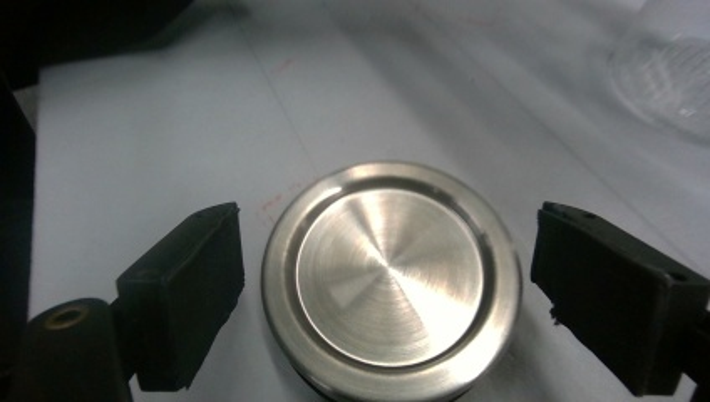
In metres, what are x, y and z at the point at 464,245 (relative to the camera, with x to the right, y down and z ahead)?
(0.031, 0.013, 0.104)

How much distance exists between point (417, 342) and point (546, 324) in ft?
0.147

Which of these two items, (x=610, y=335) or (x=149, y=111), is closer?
(x=610, y=335)

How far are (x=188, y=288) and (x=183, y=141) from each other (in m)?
0.109

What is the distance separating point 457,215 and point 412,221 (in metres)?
0.014

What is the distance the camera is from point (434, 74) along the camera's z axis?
0.556 ft

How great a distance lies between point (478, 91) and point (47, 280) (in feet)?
0.598

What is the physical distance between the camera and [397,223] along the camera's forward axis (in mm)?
109

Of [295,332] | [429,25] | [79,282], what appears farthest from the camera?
[429,25]

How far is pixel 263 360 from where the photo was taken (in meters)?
0.107

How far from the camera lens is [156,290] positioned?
0.059m

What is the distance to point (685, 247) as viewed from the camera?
0.117 meters

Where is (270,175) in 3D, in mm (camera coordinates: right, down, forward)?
(-33, -10, 144)

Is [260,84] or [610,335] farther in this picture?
[260,84]

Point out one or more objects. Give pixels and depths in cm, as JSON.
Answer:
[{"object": "round brushed-metal lid", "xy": [389, 273], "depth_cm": 10.1}]

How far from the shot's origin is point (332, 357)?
0.299 feet

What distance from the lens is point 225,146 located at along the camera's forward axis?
0.153 metres

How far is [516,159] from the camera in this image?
0.460ft
